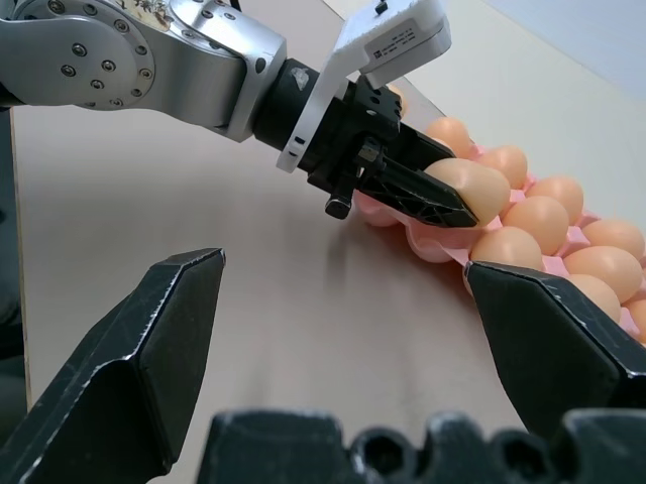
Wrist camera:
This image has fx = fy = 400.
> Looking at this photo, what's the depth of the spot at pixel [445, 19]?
172 millimetres
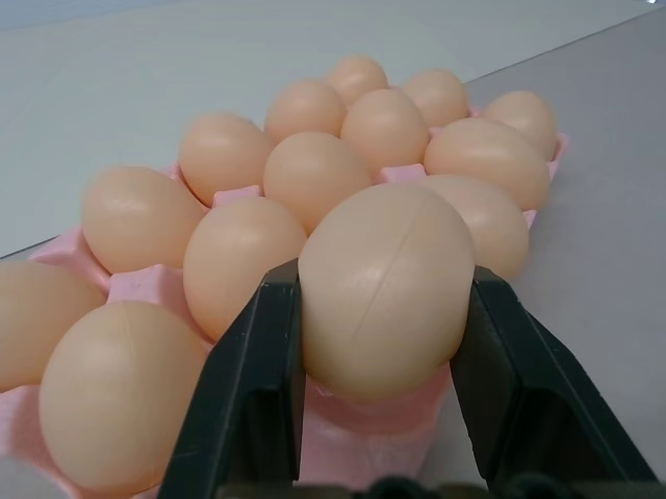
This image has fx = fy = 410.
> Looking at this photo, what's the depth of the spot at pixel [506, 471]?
70 millimetres
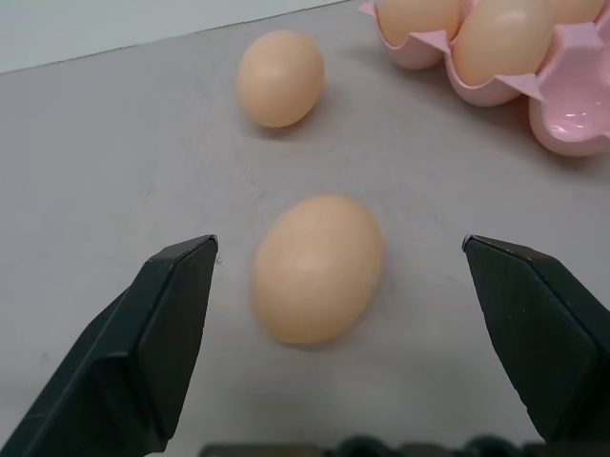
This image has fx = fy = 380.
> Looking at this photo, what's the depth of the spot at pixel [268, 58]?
159 millimetres
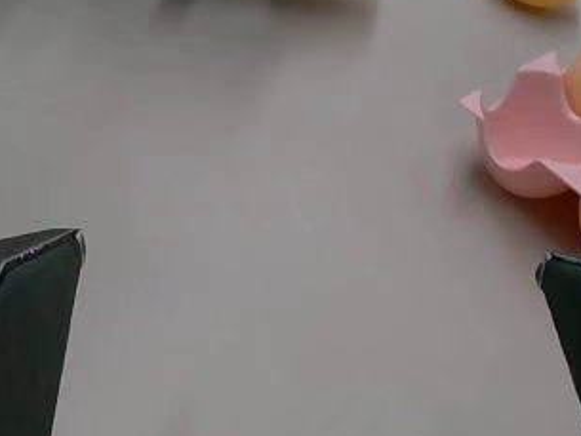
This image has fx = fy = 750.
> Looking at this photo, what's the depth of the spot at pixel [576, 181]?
253 millimetres
